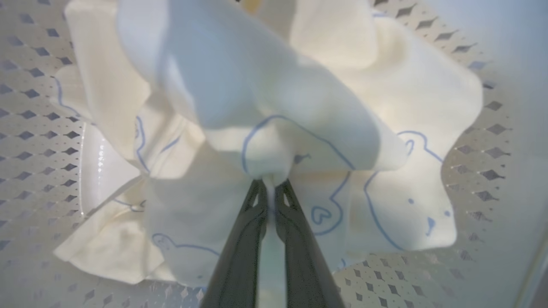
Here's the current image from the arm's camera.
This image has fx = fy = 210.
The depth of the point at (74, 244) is 0.150 m.
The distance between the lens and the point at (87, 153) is 0.175 m.
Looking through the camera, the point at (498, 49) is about 0.138 m away.
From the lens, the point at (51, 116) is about 0.155 m away.
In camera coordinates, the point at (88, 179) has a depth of 0.177 m.
